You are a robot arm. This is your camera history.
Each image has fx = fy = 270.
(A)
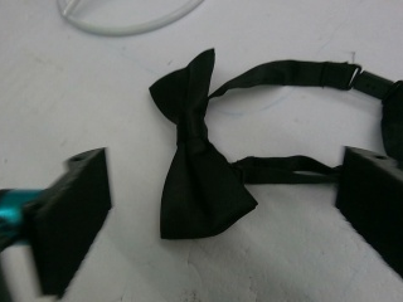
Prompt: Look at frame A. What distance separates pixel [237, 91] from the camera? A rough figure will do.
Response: approx. 16 cm

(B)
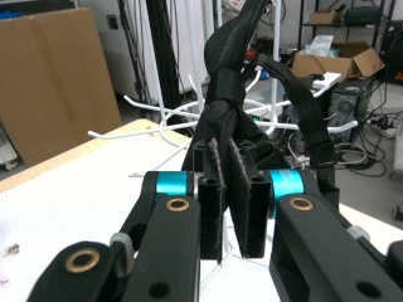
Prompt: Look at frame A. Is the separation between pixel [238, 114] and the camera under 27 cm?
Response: yep

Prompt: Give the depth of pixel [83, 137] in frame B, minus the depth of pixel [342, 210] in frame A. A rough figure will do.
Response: 194 cm

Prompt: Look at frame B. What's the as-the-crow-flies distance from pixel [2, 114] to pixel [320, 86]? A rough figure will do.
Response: approx. 190 cm

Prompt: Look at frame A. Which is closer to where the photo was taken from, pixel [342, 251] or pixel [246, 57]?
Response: pixel [342, 251]

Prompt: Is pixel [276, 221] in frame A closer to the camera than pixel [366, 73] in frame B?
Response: yep

